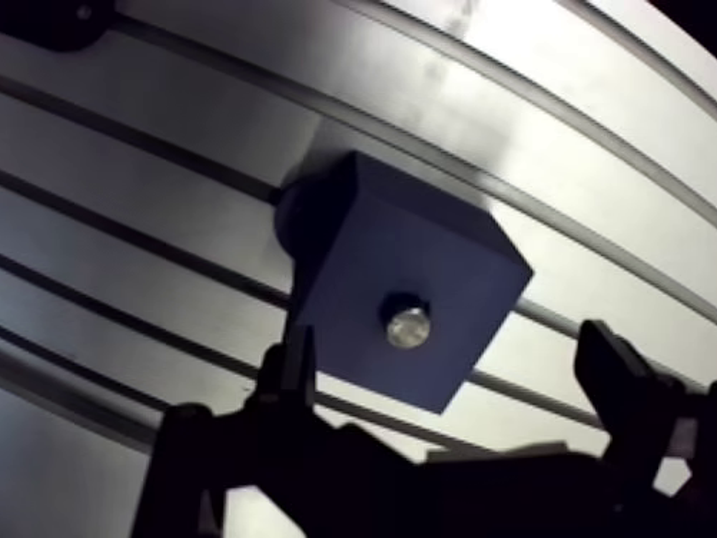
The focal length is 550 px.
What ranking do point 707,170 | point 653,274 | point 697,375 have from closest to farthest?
point 707,170, point 653,274, point 697,375

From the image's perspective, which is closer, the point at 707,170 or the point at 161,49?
the point at 161,49

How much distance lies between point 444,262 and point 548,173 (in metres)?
0.10

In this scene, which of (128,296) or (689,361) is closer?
(128,296)

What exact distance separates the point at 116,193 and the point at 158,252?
0.124 ft

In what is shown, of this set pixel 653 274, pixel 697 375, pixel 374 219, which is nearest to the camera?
pixel 374 219

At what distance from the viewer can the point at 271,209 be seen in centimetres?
26.3

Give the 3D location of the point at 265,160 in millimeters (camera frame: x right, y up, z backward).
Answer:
(-43, 51, -252)

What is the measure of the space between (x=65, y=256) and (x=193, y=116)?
0.11m

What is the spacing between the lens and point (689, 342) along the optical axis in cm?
30.2

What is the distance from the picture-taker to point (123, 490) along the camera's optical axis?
0.33 metres

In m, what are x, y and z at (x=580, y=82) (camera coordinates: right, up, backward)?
(0.107, 0.090, -0.238)

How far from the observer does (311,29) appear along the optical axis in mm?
228

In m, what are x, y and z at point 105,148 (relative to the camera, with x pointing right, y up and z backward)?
(-0.125, 0.060, -0.247)

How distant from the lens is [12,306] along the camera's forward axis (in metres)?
0.28

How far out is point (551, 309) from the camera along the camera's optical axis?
28.8 centimetres

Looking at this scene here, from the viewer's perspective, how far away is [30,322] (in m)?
0.28

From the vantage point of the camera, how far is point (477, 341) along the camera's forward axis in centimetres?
21.3

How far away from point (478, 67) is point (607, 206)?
0.323 feet

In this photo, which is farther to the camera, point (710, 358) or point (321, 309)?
point (710, 358)

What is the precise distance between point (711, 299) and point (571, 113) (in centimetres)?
15.3

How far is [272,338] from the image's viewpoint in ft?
0.96

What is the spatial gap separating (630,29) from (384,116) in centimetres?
13.2
